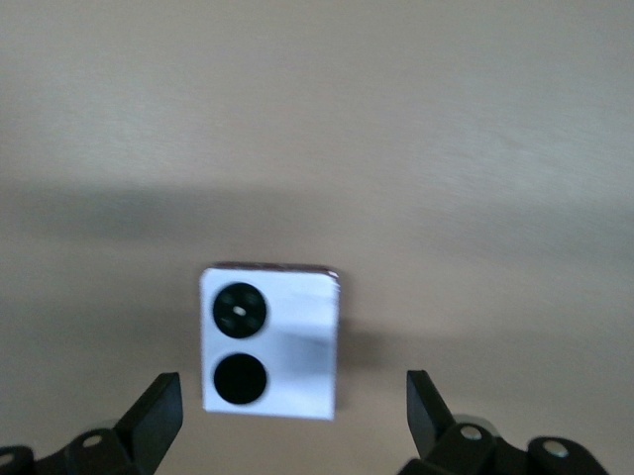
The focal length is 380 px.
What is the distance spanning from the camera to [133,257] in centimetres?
22.6

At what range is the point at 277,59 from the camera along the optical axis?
0.205 m

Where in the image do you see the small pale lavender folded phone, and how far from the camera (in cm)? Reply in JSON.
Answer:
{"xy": [269, 341], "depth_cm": 21.0}

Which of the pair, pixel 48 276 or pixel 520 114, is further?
pixel 48 276

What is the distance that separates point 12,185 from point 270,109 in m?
0.162

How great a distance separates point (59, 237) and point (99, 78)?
0.314ft

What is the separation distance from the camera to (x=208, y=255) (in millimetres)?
222

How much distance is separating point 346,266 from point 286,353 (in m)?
0.058

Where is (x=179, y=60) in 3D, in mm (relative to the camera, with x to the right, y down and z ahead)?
(-77, -98, 209)

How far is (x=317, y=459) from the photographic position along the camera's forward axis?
0.770 feet

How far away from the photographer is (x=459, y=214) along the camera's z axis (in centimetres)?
20.8

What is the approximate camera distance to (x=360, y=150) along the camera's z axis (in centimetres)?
20.8

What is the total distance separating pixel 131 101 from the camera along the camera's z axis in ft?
0.701

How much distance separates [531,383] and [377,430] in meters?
0.093

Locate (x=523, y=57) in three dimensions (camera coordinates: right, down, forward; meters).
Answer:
(0.105, -0.093, 0.195)

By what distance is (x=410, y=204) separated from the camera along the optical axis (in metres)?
0.210

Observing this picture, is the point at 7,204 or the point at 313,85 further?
the point at 7,204
